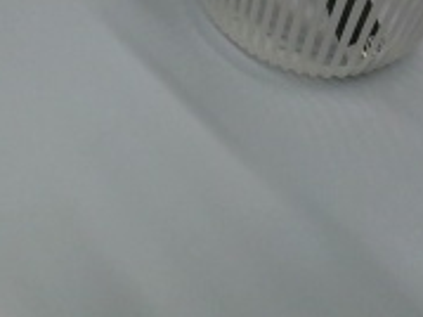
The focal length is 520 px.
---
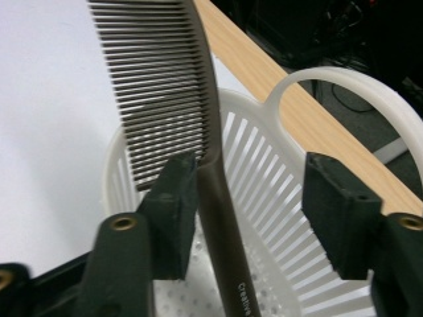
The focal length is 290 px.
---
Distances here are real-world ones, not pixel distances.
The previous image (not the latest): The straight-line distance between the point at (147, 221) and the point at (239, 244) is 38 mm.
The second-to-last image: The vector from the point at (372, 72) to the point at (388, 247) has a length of 94 mm.
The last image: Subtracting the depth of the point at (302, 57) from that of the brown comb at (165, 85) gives -1390 mm.
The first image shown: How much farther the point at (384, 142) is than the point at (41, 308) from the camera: 56 mm.
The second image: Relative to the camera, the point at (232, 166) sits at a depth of 183 mm.
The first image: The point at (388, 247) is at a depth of 209 mm.
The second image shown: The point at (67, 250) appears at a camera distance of 181 mm.
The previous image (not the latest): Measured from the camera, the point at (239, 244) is 204 mm away.
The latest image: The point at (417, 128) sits 91 mm from the camera.
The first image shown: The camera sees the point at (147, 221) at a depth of 208 mm.
